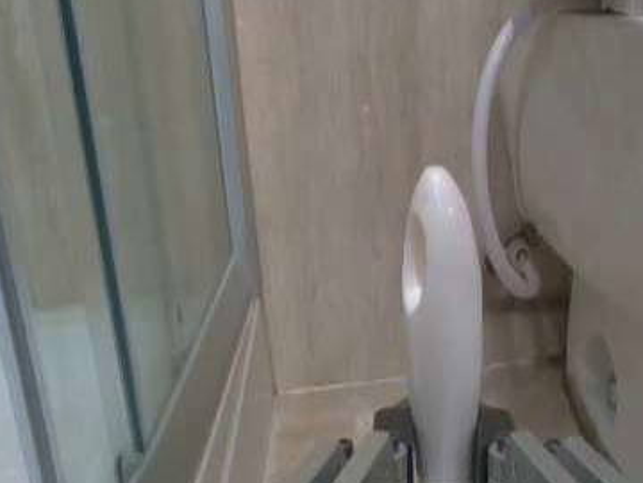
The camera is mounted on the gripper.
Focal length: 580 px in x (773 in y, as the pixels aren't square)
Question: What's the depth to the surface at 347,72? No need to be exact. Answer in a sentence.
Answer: Measured from the camera, the surface at 347,72 is 72 cm away.

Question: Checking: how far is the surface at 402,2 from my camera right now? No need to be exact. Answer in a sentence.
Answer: From the viewpoint of this photo, the surface at 402,2 is 70 cm away.

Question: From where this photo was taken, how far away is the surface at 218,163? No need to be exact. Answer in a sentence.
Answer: Measured from the camera, the surface at 218,163 is 73 cm away.

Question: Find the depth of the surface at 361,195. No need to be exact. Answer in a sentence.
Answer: The surface at 361,195 appears at a camera distance of 73 cm.

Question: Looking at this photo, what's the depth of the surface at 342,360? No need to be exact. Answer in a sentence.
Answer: Seen from the camera, the surface at 342,360 lies at a depth of 77 cm.

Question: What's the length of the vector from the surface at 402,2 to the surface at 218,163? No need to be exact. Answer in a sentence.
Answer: The surface at 402,2 and the surface at 218,163 are 27 cm apart.

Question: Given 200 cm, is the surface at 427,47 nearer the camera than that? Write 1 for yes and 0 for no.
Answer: 1

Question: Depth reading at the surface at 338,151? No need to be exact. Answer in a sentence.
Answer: Looking through the camera, the surface at 338,151 is about 73 cm away.

